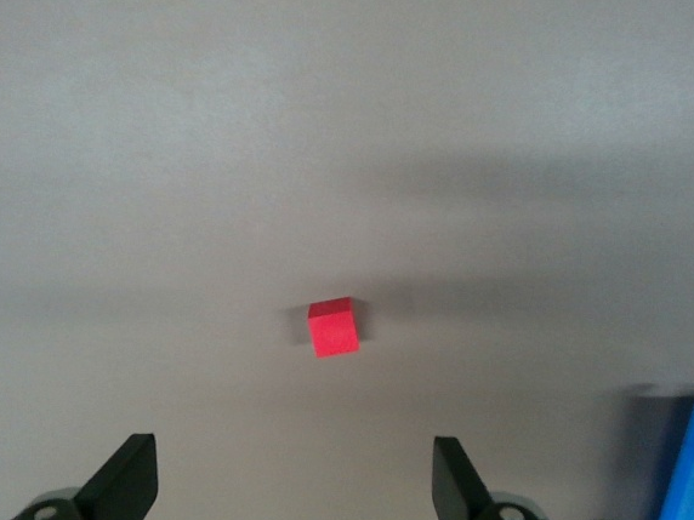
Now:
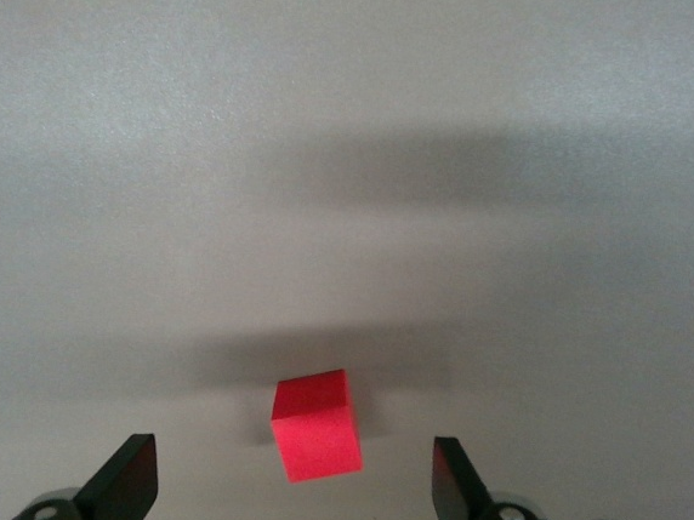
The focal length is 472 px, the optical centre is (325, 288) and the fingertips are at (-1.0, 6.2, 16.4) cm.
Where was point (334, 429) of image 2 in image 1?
[346, 326]
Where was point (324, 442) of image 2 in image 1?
[340, 333]
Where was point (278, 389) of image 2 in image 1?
[314, 305]
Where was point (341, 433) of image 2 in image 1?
[350, 328]
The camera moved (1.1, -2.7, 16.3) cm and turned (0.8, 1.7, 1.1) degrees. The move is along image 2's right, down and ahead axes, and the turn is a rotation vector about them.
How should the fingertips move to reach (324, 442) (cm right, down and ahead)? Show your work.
In image 1: (340, 333)
Lens distortion: small
Without the rotation = (340, 333) rotated by (-0.8, -1.7, -1.1) degrees = (327, 339)
Parallax in y = 339 - 442 = -103 px
Pixels from centre = 339 - 288 = 51 px
Depth = (focal length * move down - pixels from centre * move ahead) / parallax = (472 * (-2.7) - 51 * 16.3) / (-103) = (-1274.4 - 831.3) / (-103) = -2105.7 / (-103) = 20.4 cm
Right of the camera = (x - centre x) * depth / focal length = (324 - 325) * 20.4 / 472 = 0.0 cm
Down from the camera = (y - centre y) * depth / focal length = (442 - 288) * 20.4 / 472 = 6.7 cm
Offset = (right, down, depth) - fingertips = (0.0, 6.7, 20.4) - (-1.0, 6.2, 16.4) = (1.0, 0.5, 4.0) cm
Is that point where the fingertips would close? no
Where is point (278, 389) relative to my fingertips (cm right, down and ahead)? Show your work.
In image 1: (314, 305)
Lens distortion: small
Without the rotation = (314, 305) rotated by (-0.8, -1.7, -1.1) degrees = (300, 312)
Parallax in y = 312 - 389 = -77 px
Pixels from centre = 312 - 288 = 24 px
Depth = (focal length * move down - pixels from centre * move ahead) / parallax = (472 * (-2.7) - 24 * 16.3) / (-77) = (-1274.4 - 391.2) / (-77) = -1665.6 / (-77) = 21.6 cm
Right of the camera = (x - centre x) * depth / focal length = (278 - 325) * 21.6 / 472 = -2.2 cm
Down from the camera = (y - centre y) * depth / focal length = (389 - 288) * 21.6 / 472 = 4.6 cm
Offset = (right, down, depth) - fingertips = (-2.2, 4.6, 21.6) - (-1.0, 6.2, 16.4) = (-1.2, -1.6, 5.2) cm
Is that point where the fingertips would close? no
